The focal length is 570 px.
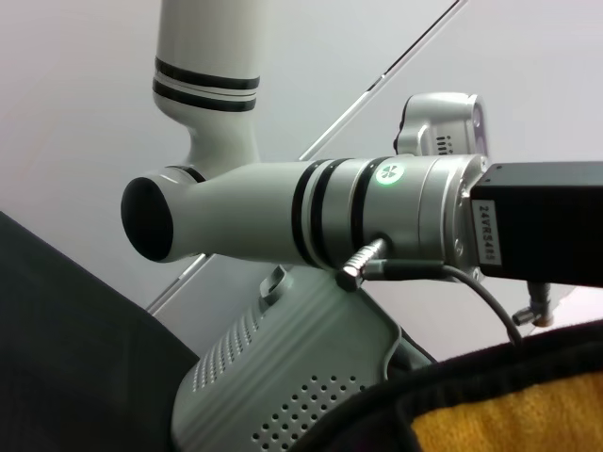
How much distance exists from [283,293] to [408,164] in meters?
0.286

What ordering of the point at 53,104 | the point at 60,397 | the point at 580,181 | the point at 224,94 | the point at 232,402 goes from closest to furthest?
the point at 580,181 < the point at 224,94 < the point at 60,397 < the point at 232,402 < the point at 53,104

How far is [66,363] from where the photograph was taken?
0.414m

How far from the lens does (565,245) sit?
0.179 metres

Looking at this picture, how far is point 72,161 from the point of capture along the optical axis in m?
0.582

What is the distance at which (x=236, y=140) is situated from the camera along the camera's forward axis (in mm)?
325

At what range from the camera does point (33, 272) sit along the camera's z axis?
1.589 ft

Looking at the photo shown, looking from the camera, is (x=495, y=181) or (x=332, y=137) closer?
(x=495, y=181)

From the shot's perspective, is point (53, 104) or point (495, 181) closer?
point (495, 181)

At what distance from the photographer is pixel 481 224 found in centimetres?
19.1

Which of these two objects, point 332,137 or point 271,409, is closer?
point 271,409

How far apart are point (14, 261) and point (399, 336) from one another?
0.319m

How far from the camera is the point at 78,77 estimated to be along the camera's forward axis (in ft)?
1.891

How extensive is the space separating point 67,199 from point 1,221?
0.075m

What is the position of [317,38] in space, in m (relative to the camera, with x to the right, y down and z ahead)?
(0.011, -0.205, 0.617)

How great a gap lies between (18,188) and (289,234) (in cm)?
43.9

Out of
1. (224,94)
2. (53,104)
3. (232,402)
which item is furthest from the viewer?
(53,104)

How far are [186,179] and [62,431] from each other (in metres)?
0.178

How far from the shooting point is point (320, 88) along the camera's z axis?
62.1 centimetres

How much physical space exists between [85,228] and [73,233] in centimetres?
1.2

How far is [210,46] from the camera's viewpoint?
0.295 m

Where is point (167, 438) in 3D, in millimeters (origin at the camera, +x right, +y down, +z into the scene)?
(-109, 163, 446)

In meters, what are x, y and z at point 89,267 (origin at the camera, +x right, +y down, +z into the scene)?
(-0.226, 0.041, 0.596)
